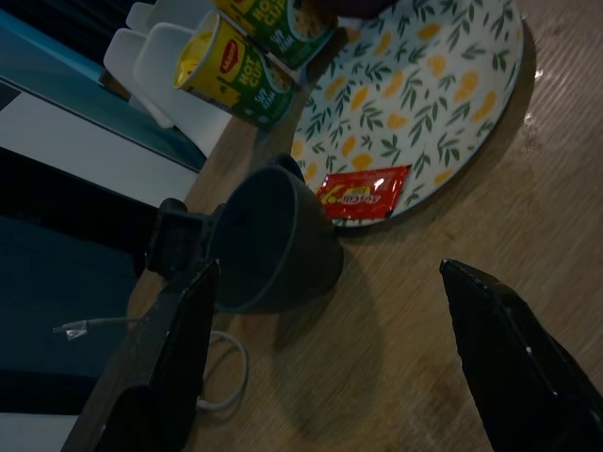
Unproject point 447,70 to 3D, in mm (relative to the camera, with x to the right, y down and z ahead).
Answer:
(98, -106, 251)

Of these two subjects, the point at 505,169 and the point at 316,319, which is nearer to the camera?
the point at 505,169

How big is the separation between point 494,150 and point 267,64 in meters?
0.251

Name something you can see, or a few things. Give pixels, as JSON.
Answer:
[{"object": "mug", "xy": [274, 241]}]

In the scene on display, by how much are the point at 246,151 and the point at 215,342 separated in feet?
0.731

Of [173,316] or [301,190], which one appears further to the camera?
[301,190]

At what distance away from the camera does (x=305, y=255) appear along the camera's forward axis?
0.723 ft

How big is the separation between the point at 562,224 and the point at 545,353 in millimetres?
129

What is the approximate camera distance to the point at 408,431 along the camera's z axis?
19.0 cm

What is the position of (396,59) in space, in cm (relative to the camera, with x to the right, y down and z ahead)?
(7.4, -13.0, 29.0)

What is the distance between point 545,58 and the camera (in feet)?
0.673

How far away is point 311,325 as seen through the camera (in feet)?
0.871

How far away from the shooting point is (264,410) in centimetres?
27.2

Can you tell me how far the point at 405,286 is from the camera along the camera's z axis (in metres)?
0.222

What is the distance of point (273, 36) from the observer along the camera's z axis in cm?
34.8

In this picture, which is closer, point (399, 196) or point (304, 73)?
point (399, 196)

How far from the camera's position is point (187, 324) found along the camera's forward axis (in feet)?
0.259

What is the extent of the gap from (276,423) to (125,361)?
22.4cm
